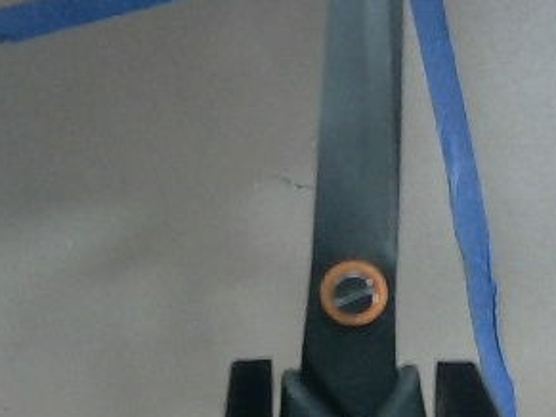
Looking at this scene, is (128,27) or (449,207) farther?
(449,207)

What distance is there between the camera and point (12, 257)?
27.9 centimetres

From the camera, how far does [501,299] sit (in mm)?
299

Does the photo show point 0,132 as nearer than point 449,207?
Yes

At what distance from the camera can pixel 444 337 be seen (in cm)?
30.1

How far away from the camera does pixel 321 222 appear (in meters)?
0.144

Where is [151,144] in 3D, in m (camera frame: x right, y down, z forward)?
(-0.038, -0.019, 0.272)

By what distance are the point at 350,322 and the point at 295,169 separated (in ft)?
0.455

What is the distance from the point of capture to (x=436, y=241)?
0.955ft

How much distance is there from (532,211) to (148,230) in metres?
0.124

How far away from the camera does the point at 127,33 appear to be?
10.32 inches

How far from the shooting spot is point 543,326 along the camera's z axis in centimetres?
30.4

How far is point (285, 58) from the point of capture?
0.269m

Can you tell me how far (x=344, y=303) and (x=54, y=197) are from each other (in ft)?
0.505

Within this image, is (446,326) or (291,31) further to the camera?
(446,326)

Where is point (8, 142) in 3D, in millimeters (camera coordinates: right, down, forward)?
(-80, -20, 268)

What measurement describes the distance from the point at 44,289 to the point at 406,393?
0.547 ft

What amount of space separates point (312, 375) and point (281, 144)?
138mm

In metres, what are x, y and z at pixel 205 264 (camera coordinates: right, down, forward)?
(-0.023, 0.018, 0.286)

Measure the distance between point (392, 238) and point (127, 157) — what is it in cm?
14.6

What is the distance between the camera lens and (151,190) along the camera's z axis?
277mm
